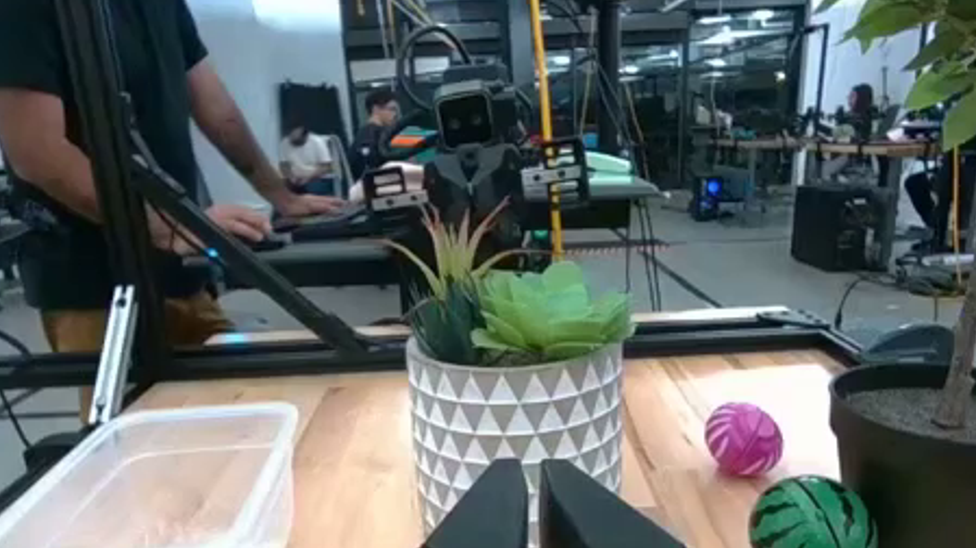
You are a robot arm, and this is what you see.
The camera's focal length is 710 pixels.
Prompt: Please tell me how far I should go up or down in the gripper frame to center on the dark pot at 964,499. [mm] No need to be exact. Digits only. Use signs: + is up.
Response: -126

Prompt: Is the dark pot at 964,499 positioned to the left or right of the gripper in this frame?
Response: right

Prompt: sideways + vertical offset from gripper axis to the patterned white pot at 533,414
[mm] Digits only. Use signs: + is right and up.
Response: [21, -106]

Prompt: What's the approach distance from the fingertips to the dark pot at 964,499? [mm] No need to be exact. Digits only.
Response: 204

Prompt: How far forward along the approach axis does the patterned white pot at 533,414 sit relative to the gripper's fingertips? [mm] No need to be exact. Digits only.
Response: 260

